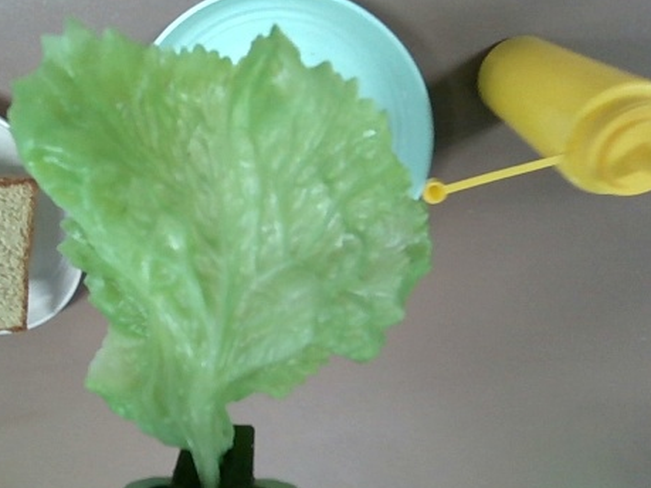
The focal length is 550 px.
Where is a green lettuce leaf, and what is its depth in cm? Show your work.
Location: (247, 229)
Edges: (72, 261), (400, 164)
Size in the image = sqrt((400 - 72)^2 + (261 - 164)^2) = 342 px
True size: about 8.7 cm
Distance from the camera = focal length * true size / size in the image = 550 * 8.7 / 342 = 14.0 cm
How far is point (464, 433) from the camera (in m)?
0.501
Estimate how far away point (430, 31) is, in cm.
33.6
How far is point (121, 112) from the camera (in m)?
0.130
